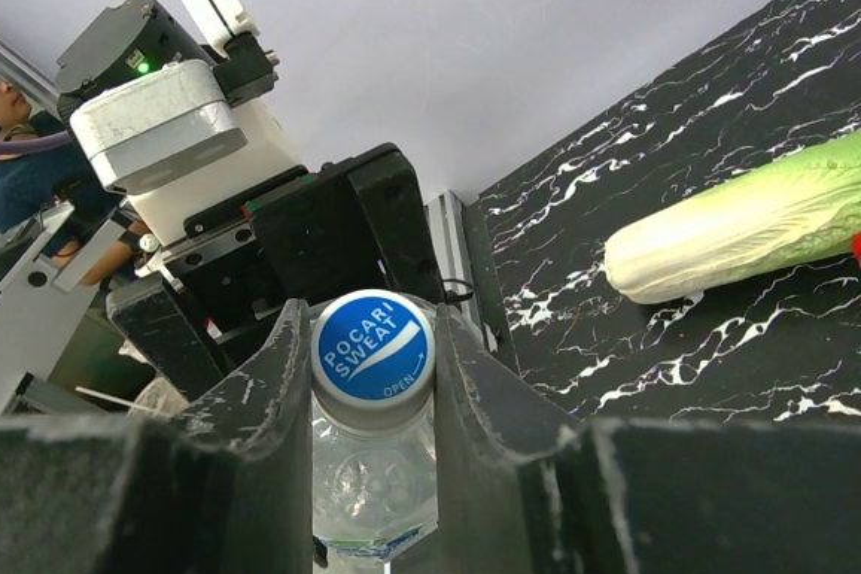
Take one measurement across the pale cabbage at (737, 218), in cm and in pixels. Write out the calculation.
True span ≈ 7.4 cm
Endpoints: (725, 181), (756, 274)
Span in the image = sqrt((756 - 725)^2 + (274 - 181)^2) = 98 px
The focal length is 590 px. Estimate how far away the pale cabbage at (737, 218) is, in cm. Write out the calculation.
Depth = focal length * true span / span in the image = 590 * 7.4 / 98 = 44.6 cm
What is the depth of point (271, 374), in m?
0.095
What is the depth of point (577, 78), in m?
0.752
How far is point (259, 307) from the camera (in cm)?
22.9
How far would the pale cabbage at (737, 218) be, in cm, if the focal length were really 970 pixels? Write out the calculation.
Depth = focal length * true span / span in the image = 970 * 7.4 / 98 = 73.2 cm
